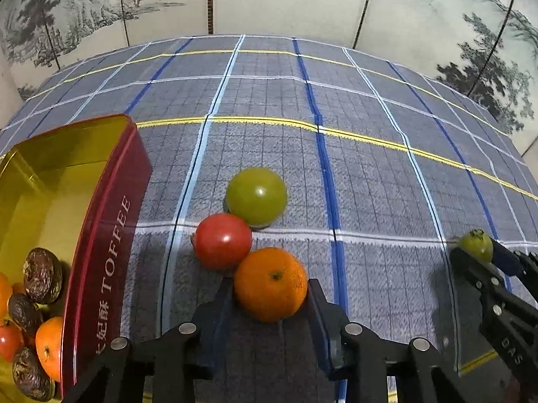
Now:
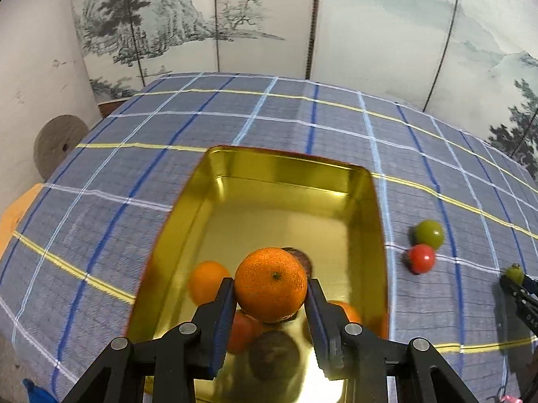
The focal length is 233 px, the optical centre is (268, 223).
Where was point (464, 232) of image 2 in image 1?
[367, 182]
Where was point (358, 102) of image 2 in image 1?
[235, 44]
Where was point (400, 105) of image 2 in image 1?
[298, 40]
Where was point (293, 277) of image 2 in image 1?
moved
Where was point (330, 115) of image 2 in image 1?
[183, 64]
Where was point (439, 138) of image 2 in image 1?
[347, 66]
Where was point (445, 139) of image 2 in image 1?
[358, 66]
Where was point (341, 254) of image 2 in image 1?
hidden
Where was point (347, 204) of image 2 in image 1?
hidden
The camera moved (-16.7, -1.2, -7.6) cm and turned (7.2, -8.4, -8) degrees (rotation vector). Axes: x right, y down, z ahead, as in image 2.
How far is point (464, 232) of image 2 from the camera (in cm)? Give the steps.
Same point in image 1: (367, 182)
Lens distortion: too large to triangulate
Depth by eye ~ 24.0 cm
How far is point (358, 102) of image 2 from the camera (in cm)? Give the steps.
Same point in image 1: (235, 44)
Lens distortion: too large to triangulate
Depth by eye ~ 43.7 cm
